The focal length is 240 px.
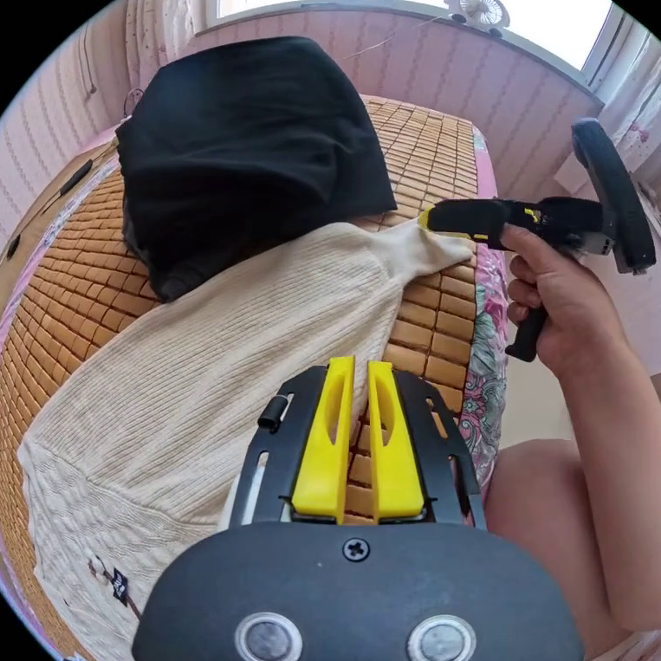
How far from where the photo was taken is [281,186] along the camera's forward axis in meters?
0.248

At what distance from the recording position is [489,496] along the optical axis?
0.671 ft

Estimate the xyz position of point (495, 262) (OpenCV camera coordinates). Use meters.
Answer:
(0.246, -0.111, 0.314)

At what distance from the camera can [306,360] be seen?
0.235 meters

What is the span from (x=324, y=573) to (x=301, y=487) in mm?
28

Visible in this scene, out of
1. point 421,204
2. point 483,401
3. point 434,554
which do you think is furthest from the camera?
point 421,204

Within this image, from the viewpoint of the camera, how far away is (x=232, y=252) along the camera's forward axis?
0.284 meters

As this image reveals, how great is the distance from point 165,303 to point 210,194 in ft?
0.433

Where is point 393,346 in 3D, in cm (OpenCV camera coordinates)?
(6.8, 1.7, 25.8)

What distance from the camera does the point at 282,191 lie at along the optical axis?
0.843 ft

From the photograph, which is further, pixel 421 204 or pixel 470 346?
pixel 421 204

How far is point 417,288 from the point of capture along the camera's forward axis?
0.291m

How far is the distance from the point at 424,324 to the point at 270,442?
0.238 metres

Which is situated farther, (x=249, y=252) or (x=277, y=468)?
(x=249, y=252)

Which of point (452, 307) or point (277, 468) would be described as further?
point (452, 307)

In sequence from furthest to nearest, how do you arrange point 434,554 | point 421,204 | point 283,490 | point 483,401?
1. point 421,204
2. point 483,401
3. point 283,490
4. point 434,554

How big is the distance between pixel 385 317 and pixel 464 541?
23.3cm

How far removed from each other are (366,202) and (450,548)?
0.366m

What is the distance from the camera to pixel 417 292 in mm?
288

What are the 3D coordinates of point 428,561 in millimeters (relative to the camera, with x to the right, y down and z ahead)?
(20, 51, 35)

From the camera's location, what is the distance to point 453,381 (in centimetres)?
24.1

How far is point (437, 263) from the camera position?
0.297 m

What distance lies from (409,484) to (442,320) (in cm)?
24.6
